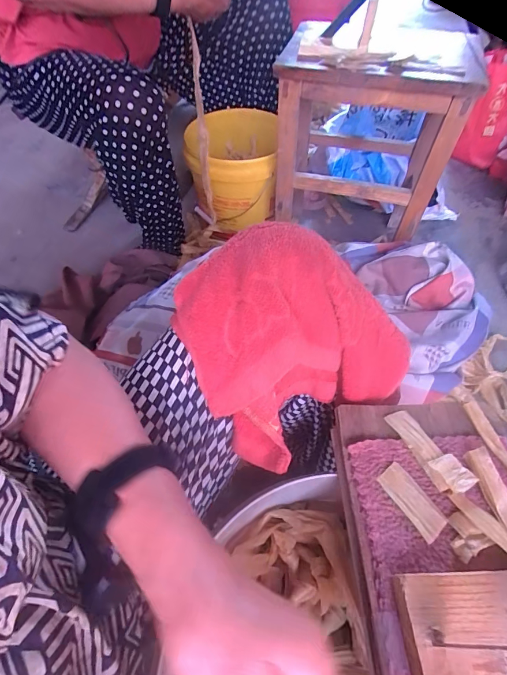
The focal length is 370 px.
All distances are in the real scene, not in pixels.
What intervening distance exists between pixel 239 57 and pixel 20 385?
0.893 m

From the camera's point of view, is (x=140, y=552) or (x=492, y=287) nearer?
(x=140, y=552)

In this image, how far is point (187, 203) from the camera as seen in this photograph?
111.6 centimetres

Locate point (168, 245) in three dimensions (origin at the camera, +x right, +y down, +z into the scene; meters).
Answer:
(-0.180, -0.195, 0.792)

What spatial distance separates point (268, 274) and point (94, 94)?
447mm

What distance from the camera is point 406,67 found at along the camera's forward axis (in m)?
0.619

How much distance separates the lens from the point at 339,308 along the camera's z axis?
0.333 meters

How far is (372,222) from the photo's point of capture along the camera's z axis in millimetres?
1083

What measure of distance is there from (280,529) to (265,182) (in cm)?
73.3

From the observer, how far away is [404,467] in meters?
0.332

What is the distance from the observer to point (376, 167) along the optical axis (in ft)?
3.122

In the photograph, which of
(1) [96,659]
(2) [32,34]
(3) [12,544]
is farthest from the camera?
(2) [32,34]

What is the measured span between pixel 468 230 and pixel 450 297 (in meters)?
0.502

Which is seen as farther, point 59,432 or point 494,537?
point 494,537

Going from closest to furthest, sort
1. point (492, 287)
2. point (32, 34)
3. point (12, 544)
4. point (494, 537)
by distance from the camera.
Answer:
point (12, 544) < point (494, 537) < point (32, 34) < point (492, 287)

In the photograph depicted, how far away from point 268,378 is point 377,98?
582 mm

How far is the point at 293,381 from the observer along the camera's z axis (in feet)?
1.193

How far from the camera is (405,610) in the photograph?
259 millimetres

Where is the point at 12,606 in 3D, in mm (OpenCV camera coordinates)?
(-120, 133, 186)

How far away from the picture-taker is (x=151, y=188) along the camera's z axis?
633 millimetres

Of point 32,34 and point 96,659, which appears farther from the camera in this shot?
point 32,34

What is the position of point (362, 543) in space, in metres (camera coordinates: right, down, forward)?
(0.087, 0.165, 0.299)

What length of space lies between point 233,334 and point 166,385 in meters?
0.077
